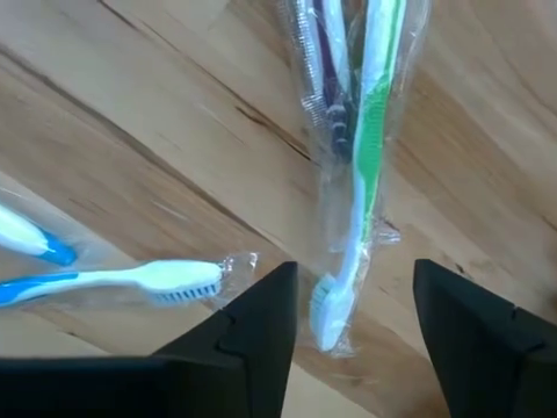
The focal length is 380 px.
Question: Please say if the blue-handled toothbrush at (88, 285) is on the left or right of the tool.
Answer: Left

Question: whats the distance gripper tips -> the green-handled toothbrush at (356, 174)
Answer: 0.035 m

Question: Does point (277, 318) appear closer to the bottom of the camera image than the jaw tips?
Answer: Yes

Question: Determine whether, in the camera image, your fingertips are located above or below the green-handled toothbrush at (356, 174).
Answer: Below

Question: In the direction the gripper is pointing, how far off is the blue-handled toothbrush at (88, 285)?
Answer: 0.036 m

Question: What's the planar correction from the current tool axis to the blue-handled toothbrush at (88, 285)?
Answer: 0.108 m to the left / 0.027 m down

